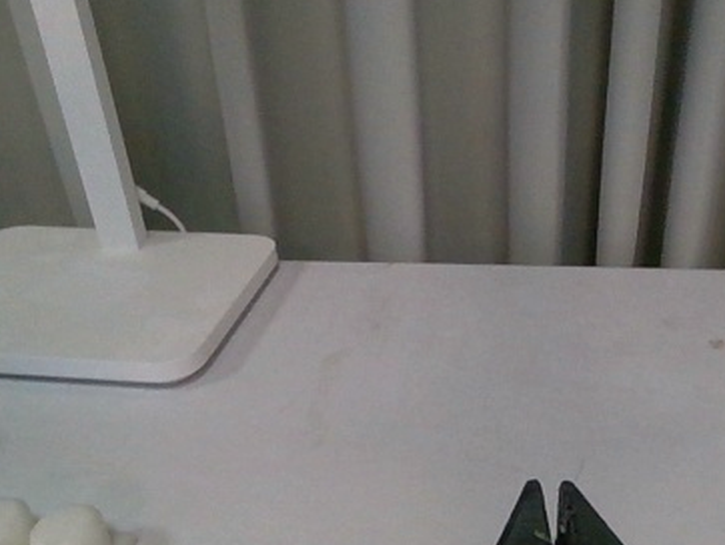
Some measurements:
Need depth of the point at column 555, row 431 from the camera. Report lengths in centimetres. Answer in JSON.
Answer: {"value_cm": 37.8}
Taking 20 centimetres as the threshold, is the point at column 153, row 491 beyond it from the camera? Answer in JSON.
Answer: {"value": true}
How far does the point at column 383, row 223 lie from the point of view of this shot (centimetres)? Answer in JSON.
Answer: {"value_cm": 57.7}
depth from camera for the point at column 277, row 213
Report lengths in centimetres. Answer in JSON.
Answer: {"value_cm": 59.9}
